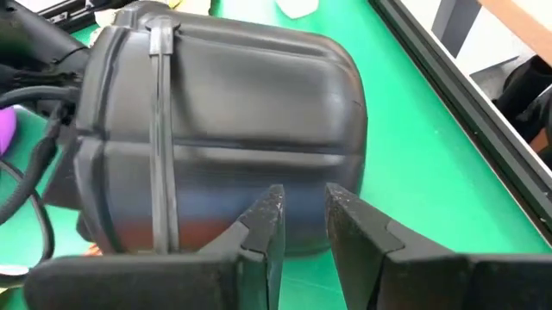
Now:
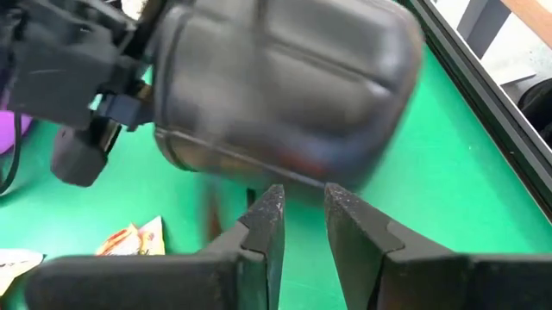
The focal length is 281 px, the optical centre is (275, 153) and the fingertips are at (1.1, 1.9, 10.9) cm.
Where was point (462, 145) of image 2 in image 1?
[428, 129]
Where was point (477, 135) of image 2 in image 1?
[442, 118]
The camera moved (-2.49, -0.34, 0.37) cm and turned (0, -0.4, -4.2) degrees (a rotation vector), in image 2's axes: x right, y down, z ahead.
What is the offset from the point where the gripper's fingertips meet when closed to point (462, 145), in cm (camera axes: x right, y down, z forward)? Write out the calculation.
In image 1: (428, 129)
Lens distortion: small
With the camera's turn undone = (428, 129) rotated by (0, 0.4, 4.2) degrees = (432, 140)
Disparity in x = 432 - 462 = -30 px
Pixels from centre = 432 - 275 = 157 px
Depth = (focal length * move right - pixels from centre * move ahead) / disparity = (281 * (-2.49) - 157 * 0.37) / (-30) = (-699.69 - 58.09) / (-30) = -757.78 / (-30) = 25.3 cm
Right of the camera ~ 17.1 cm
Down from the camera ~ -0.8 cm
Offset = (right, down, depth) - fingertips = (17.1, -0.8, 25.3) - (1.1, 1.9, 10.9) = (16.0, -2.7, 14.4) cm
Between the fingers? no
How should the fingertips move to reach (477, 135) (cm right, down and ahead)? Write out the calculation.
In image 1: (442, 118)
Lens distortion: small
With the camera's turn undone = (442, 118) rotated by (0, 0.4, 4.2) degrees = (447, 130)
Disparity in x = 447 - 477 = -30 px
Pixels from centre = 447 - 275 = 172 px
Depth = (focal length * move right - pixels from centre * move ahead) / disparity = (281 * (-2.49) - 172 * 0.37) / (-30) = (-699.69 - 63.64) / (-30) = -763.33 / (-30) = 25.4 cm
Right of the camera ~ 18.5 cm
Down from the camera ~ -1.7 cm
Offset = (right, down, depth) - fingertips = (18.5, -1.7, 25.4) - (1.1, 1.9, 10.9) = (17.4, -3.6, 14.5) cm
Between the fingers? no
